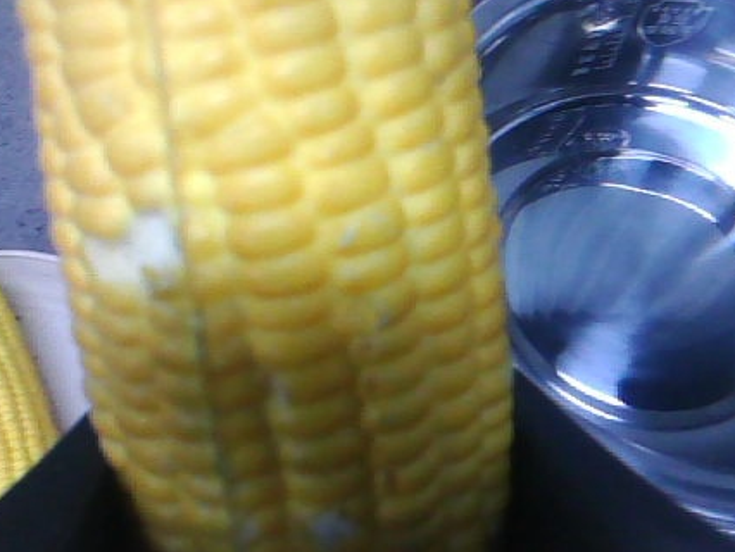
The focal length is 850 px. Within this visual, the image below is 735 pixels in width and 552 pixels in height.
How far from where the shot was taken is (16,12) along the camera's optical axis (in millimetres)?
490

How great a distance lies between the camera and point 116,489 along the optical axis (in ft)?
0.313

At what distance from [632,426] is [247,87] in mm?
336

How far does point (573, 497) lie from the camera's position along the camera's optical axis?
0.088m

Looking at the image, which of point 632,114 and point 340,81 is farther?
point 632,114

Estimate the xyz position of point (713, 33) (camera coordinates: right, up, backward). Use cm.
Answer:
(15.2, 10.8, -38.4)

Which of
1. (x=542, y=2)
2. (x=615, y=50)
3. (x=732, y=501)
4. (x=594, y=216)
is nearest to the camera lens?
(x=732, y=501)

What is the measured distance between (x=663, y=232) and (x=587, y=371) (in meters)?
0.086

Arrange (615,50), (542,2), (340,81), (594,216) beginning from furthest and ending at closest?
(594,216) > (615,50) > (542,2) > (340,81)

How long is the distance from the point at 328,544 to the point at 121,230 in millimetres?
39

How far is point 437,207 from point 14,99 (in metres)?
0.441

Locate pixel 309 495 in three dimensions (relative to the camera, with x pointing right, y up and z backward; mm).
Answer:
(-6, -22, -89)

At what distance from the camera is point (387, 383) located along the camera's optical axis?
0.086 metres

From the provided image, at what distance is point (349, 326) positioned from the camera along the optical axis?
0.083m

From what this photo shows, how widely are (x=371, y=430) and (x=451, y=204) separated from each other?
0.024 meters

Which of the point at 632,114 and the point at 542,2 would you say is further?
the point at 632,114

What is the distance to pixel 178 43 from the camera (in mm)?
73

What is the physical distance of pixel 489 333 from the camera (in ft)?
0.307

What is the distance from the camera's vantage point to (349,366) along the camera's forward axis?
0.277 ft

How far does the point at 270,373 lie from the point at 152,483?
0.82 inches

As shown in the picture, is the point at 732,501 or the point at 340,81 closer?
the point at 340,81

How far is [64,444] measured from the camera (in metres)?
0.097

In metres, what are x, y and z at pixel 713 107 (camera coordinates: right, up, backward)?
(0.161, 0.079, -0.408)
